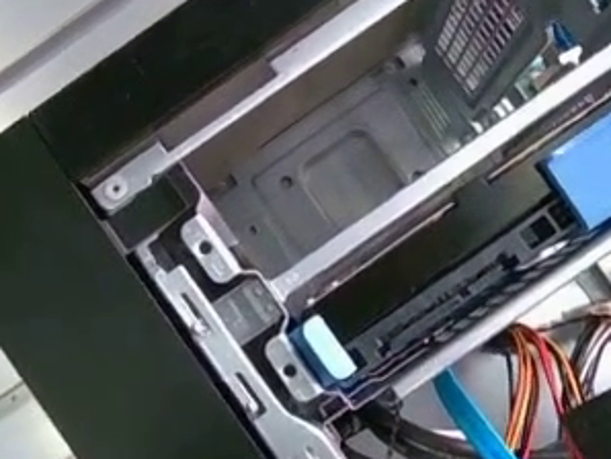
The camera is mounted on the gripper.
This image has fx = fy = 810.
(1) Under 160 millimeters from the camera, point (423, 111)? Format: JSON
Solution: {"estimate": false}
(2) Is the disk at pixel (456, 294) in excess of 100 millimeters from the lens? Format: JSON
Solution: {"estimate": true}
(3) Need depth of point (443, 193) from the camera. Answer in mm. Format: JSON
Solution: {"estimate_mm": 204}
